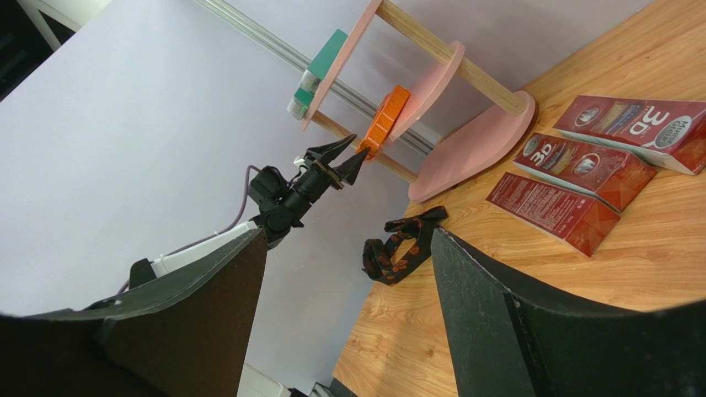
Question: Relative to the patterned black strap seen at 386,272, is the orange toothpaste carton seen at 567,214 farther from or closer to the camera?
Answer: Closer

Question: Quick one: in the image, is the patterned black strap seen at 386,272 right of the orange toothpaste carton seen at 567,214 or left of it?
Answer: Left

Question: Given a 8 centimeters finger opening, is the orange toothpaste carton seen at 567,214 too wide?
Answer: No

